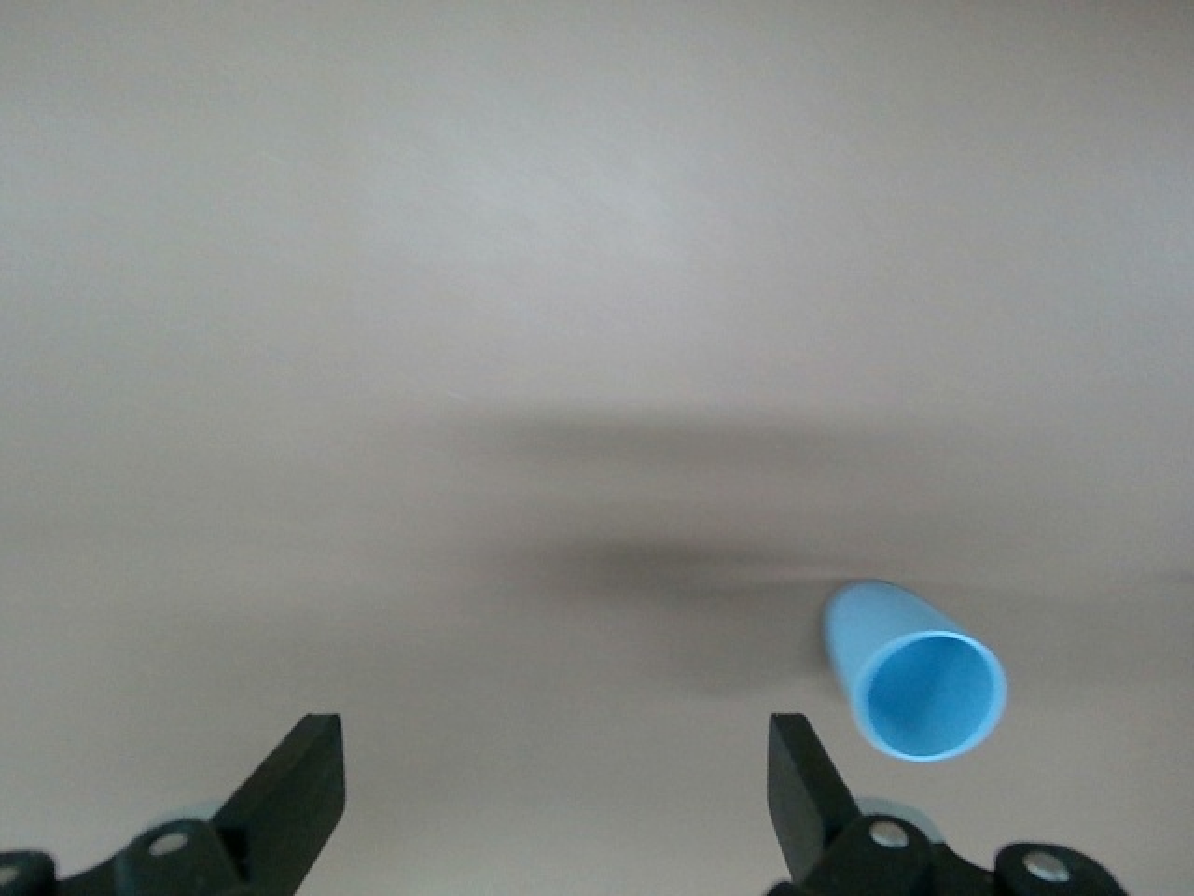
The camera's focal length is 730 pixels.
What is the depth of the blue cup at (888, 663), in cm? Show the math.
True span ~ 11.9 cm
Edge pixels: (825, 615), (983, 736)
Apparent span = sqrt((983 - 825)**2 + (736 - 615)**2) = 199 px
Depth = focal length * true span / apparent span = 730 * 11.9 / 199 = 43.7 cm
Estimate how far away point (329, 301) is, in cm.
44.3
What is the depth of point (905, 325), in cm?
44.2
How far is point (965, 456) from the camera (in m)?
0.463
